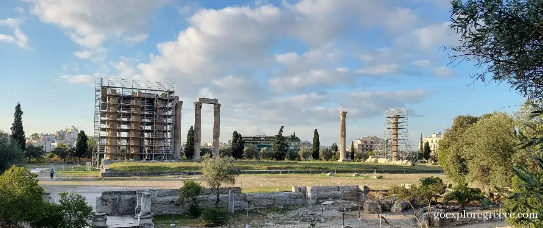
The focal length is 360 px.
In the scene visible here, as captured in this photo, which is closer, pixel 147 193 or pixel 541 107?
pixel 541 107

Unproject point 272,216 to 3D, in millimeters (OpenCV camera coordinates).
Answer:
(49, 4721, 16594)

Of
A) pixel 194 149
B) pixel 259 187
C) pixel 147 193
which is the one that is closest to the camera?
pixel 147 193

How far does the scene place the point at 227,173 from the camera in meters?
17.9

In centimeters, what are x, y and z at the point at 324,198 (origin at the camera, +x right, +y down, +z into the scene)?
(292, 463, 1986)

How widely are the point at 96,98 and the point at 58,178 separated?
18.5m

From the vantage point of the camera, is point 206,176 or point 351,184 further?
point 351,184

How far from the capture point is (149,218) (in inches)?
524

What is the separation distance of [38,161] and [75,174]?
28211mm

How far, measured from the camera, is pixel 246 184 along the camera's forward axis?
25703mm

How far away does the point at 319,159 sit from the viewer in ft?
219

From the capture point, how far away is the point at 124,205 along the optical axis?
16.1 meters

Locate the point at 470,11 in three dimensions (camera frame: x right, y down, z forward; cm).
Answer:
(300, -155, 546)

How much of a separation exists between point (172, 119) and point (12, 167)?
3918 cm

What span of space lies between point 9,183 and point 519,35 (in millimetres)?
12078

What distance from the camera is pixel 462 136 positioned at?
2297 cm

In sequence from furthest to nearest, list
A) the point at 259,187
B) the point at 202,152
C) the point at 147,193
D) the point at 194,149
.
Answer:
the point at 202,152, the point at 194,149, the point at 259,187, the point at 147,193

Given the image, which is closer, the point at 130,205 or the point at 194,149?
the point at 130,205

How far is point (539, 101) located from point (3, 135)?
109ft

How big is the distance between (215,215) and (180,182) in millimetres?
12548

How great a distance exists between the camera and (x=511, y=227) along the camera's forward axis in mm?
10914

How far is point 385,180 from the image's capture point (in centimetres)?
2980

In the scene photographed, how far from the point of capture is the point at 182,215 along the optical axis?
16.7 m
